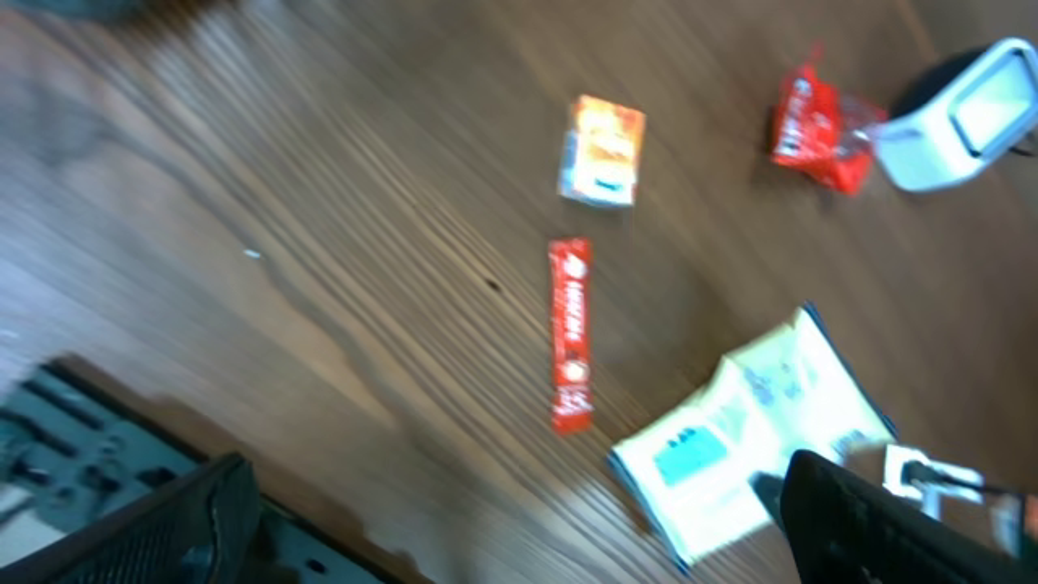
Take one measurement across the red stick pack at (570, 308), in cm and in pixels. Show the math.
Real span ~ 15.8 cm
Edges: (570, 239), (570, 432)
Apparent span = 432 - 239 = 193 px
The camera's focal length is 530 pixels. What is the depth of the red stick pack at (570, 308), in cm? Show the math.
Depth = focal length * real span / apparent span = 530 * 15.8 / 193 = 43.4 cm
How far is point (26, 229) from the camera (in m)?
0.300
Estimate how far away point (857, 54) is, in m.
0.520
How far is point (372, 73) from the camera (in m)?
0.360
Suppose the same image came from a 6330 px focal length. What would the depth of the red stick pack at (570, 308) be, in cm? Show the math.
Depth = focal length * real span / apparent span = 6330 * 15.8 / 193 = 518.2 cm
